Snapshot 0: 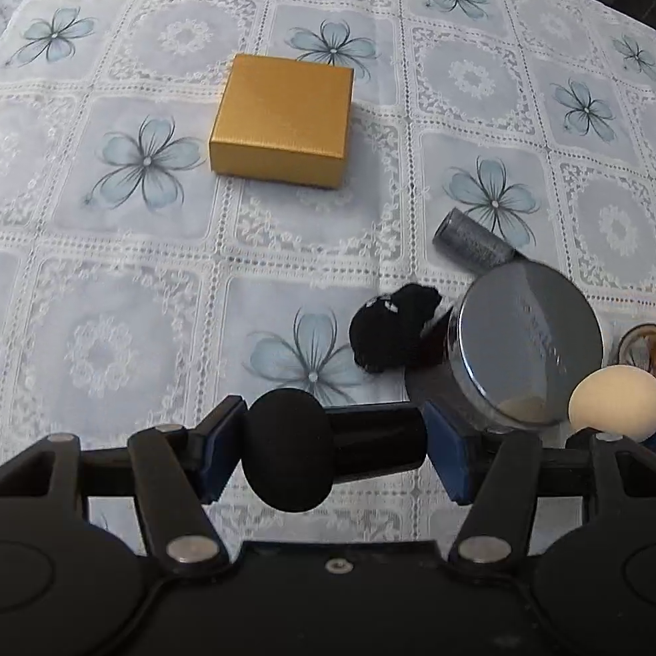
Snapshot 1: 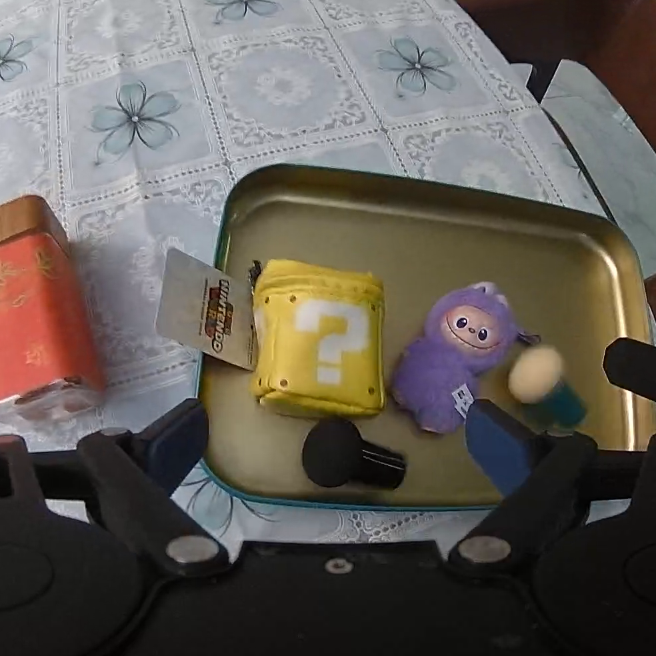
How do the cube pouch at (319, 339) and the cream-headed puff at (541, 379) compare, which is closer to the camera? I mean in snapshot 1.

Going with the cube pouch.

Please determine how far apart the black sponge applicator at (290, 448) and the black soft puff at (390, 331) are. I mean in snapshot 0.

That's roughly 150mm.

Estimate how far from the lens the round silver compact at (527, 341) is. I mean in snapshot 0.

The round silver compact at (527, 341) sits about 216mm away.

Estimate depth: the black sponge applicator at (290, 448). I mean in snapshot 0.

It's about 132mm away.

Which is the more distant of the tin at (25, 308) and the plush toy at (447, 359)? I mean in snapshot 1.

That's the plush toy.

